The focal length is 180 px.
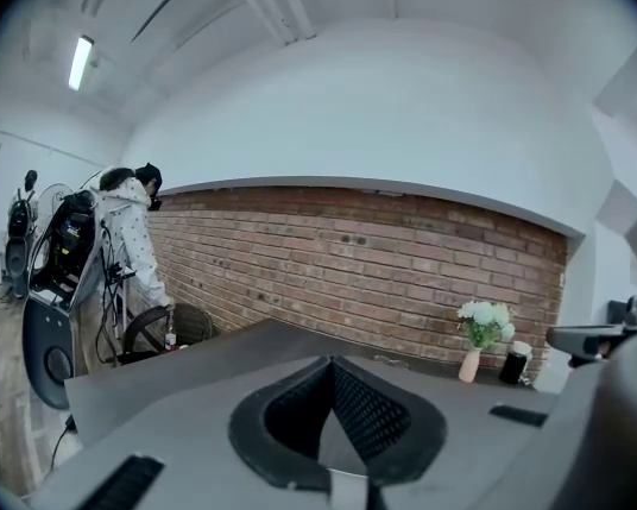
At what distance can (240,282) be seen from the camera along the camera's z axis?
93.9 cm

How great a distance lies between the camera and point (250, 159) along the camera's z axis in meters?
0.848

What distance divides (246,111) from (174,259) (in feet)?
3.878

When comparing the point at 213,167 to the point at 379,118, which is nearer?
the point at 379,118

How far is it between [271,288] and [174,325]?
0.631 meters

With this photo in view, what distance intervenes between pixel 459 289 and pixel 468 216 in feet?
1.006

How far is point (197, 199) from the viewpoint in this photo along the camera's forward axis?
1.169 meters

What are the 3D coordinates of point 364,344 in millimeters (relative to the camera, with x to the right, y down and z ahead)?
(191, 375, 688)

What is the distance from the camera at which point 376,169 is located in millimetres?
625

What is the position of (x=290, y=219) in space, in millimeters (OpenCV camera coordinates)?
(-138, -176, 874)

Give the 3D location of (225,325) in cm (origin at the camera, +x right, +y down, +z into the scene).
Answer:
(-55.2, 40.6, 94.9)

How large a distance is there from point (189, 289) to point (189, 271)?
0.408 ft

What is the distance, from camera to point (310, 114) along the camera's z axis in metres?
0.754

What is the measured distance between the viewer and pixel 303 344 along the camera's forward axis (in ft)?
2.033

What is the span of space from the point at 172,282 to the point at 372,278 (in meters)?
1.444

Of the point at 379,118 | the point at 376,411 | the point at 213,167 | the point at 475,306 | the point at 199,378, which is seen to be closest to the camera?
the point at 376,411

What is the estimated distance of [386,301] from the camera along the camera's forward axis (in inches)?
26.88

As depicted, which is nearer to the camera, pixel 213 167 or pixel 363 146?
pixel 363 146

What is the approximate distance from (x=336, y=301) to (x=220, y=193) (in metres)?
1.002

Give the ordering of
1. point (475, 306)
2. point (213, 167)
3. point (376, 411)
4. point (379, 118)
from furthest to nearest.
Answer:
point (213, 167) → point (379, 118) → point (475, 306) → point (376, 411)

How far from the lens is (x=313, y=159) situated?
0.720m

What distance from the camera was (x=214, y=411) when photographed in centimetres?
24.1

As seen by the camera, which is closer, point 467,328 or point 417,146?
point 467,328
